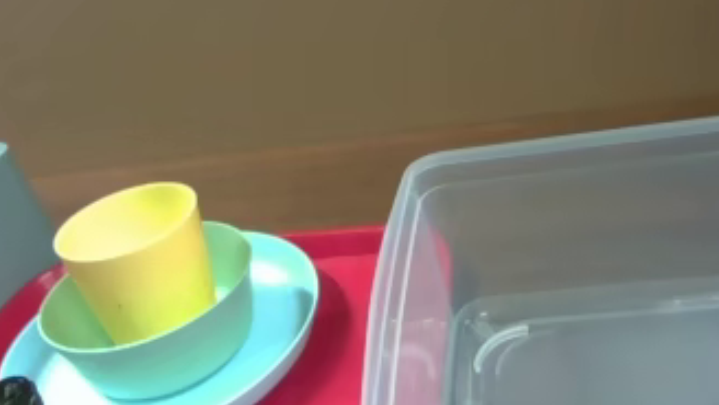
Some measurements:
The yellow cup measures 6 centimeters across.
